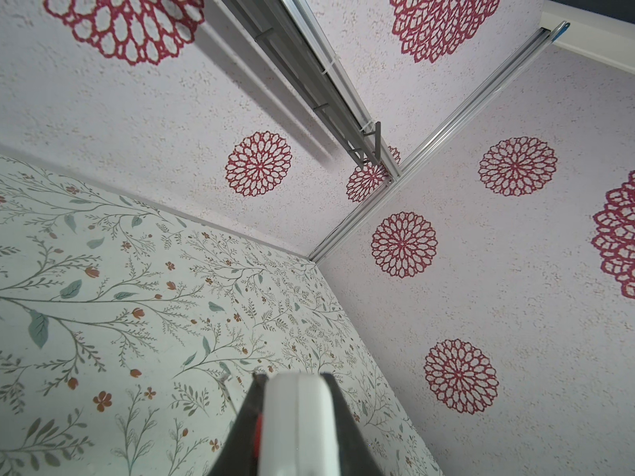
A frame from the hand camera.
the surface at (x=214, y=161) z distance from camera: 560 millimetres
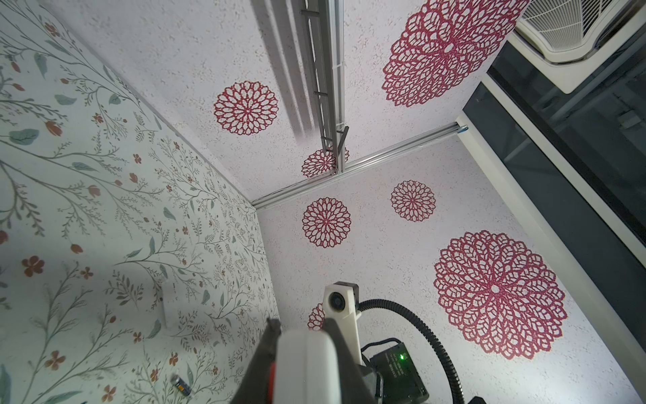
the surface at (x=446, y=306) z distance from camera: 791 millimetres
